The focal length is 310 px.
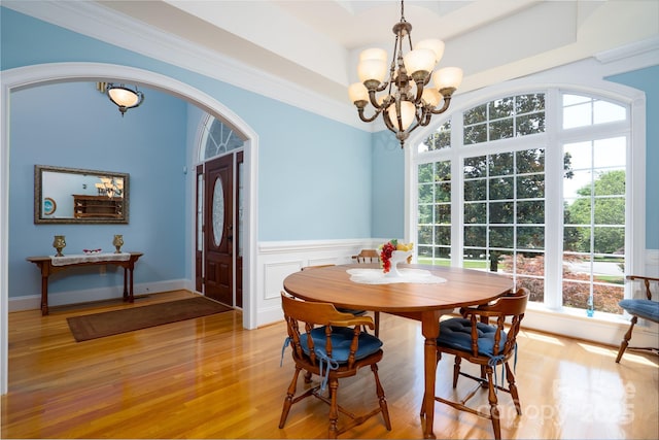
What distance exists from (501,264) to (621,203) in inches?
51.7

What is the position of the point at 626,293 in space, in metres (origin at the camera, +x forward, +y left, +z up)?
(3.17, -3.04, -0.75)

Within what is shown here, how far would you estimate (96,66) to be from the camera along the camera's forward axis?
8.20 feet

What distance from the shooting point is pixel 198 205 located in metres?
5.60

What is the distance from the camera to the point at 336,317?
156 cm

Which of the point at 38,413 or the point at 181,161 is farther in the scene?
the point at 181,161

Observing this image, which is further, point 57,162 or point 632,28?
point 57,162

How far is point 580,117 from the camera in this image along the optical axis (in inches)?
134

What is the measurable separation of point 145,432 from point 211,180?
3.87 m

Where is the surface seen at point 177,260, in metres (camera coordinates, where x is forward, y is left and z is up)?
(5.82, 2.85, -0.75)

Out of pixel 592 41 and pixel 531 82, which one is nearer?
pixel 592 41

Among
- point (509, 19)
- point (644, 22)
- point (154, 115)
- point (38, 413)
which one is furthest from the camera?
point (154, 115)

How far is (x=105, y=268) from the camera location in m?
4.98

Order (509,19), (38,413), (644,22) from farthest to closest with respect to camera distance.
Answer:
1. (509,19)
2. (644,22)
3. (38,413)

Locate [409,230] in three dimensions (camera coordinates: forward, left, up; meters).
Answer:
(4.63, -1.19, -0.15)

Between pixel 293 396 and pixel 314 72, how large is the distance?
3.30m

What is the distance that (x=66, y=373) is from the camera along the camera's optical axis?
99.0 inches

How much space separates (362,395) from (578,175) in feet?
10.8

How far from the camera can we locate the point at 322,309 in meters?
1.57

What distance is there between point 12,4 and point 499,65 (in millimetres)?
4311

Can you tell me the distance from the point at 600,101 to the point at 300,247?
3.75 metres

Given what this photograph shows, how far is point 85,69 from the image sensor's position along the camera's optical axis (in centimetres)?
245

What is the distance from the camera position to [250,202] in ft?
11.8
